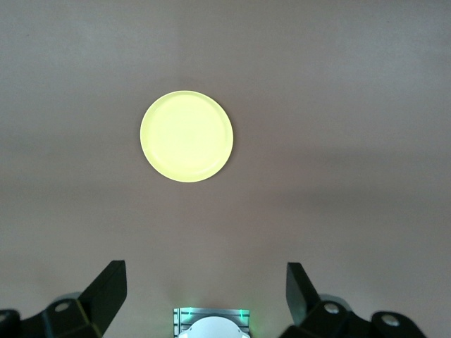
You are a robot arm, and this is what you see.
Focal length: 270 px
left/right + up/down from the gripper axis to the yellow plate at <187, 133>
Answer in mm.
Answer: You'd move 67 mm left and 88 mm up.
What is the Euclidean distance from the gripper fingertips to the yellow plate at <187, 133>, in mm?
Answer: 416 mm from the fingertips.
